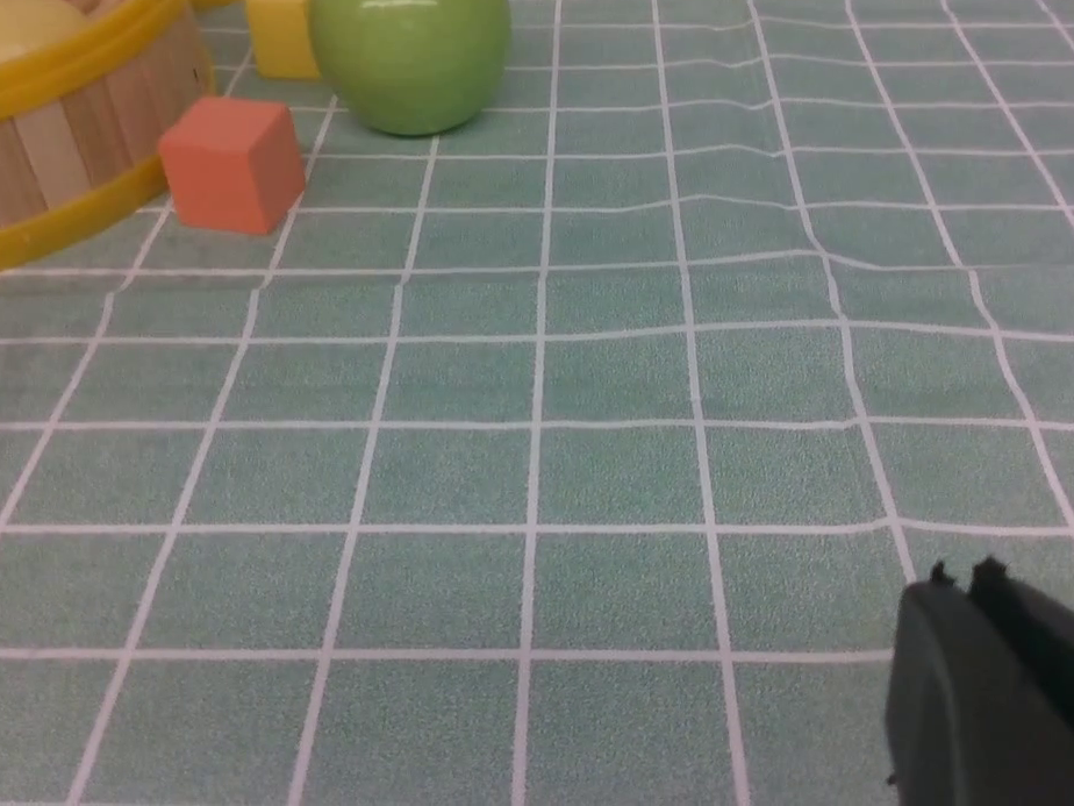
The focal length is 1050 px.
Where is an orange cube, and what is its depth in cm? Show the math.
Location: (228, 150)
Opposite edges: (161, 158), (304, 172)
Size in the image = √((304 - 161)² + (172 - 158)²) = 144 px
Actual size ≈ 5.3 cm
Distance = focal length × actual size / size in the image = 1050 × 5.3 / 144 = 38.6 cm
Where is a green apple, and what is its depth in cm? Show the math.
Location: (409, 25)
Opposite edges: (314, 52), (507, 52)
Size in the image = 507 - 314 = 193 px
Actual size ≈ 7.8 cm
Distance = focal length × actual size / size in the image = 1050 × 7.8 / 193 = 42.4 cm
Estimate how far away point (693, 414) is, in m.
0.31
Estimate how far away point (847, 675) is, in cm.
24.4
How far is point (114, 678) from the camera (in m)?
0.26
